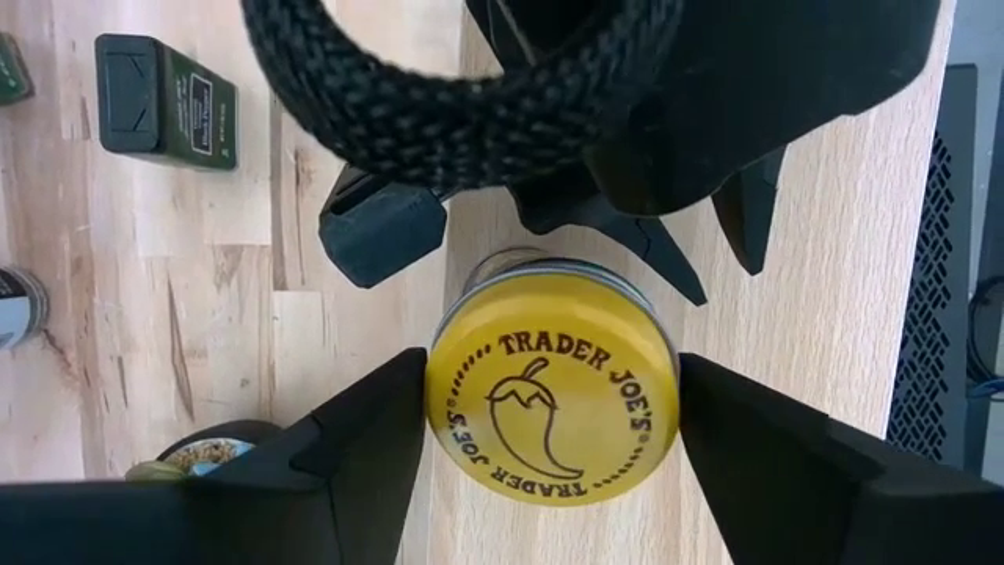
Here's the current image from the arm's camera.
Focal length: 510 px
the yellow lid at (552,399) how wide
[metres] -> 0.046 metres.
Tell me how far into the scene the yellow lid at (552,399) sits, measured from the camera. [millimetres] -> 93 millimetres.
